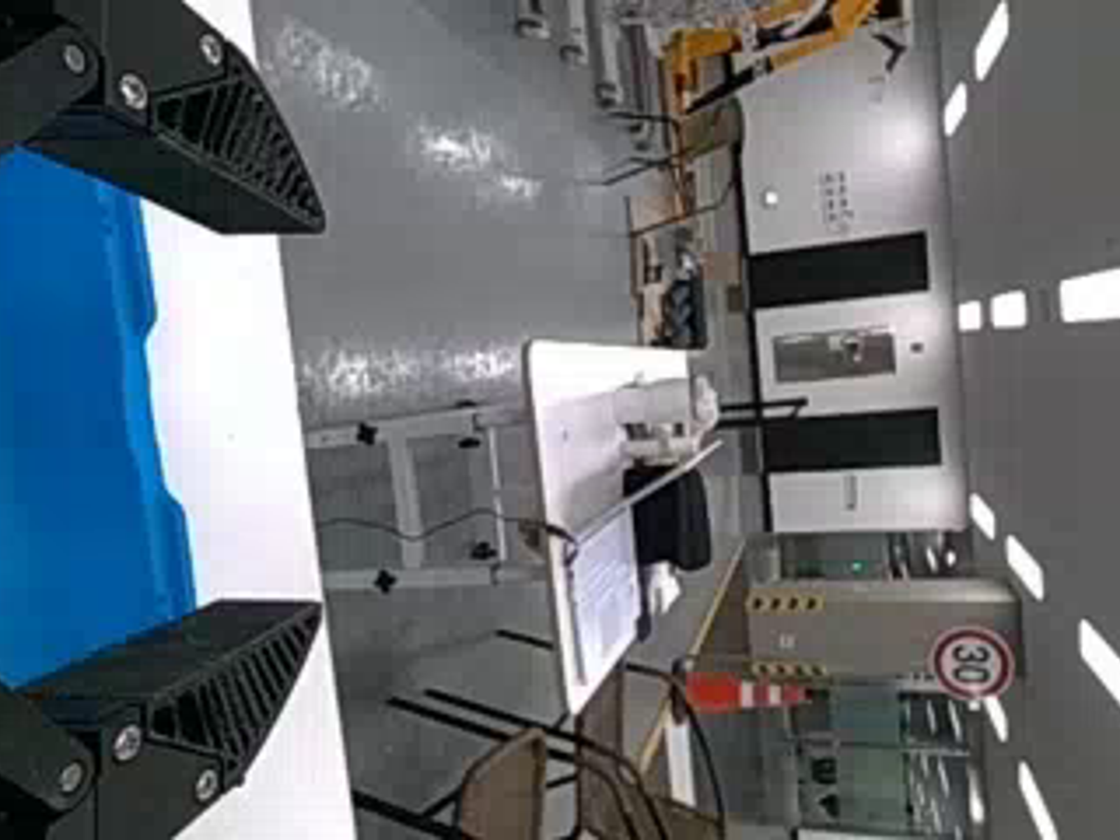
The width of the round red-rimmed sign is 47 cm.
